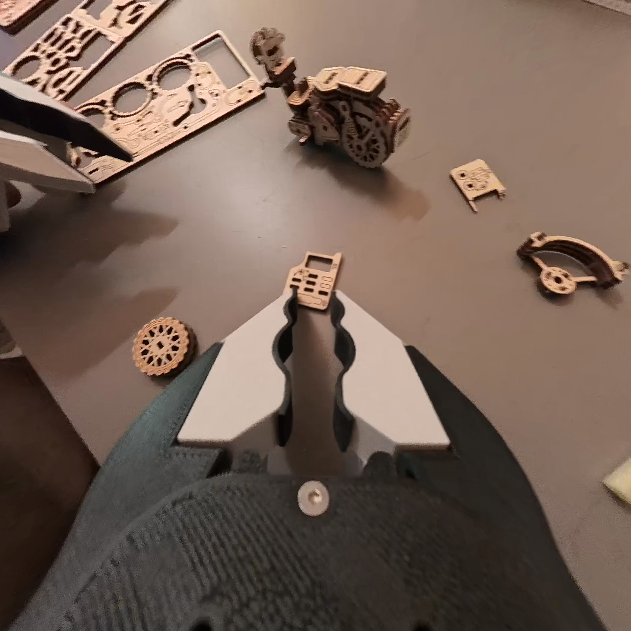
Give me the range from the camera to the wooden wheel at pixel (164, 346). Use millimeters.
152
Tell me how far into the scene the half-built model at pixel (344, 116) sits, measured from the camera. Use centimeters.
15.5
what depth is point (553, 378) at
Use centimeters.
13.2
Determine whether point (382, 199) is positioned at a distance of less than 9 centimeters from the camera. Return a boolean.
false
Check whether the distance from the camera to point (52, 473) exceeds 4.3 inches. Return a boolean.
true
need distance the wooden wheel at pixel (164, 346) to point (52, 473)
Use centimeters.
9.2
